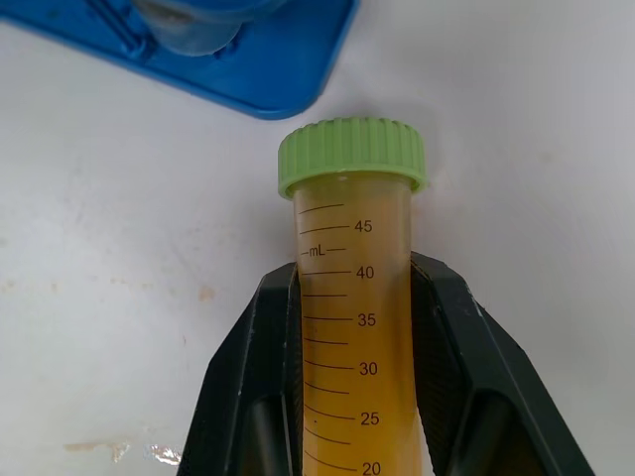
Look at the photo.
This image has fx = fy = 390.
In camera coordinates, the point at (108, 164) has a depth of 0.118 meters.
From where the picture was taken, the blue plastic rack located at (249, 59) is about 0.113 meters away.
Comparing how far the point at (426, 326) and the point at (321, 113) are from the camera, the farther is the point at (321, 113).
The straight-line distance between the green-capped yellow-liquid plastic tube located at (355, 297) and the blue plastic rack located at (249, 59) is 0.076 meters.
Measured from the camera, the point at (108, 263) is 0.116 meters away.
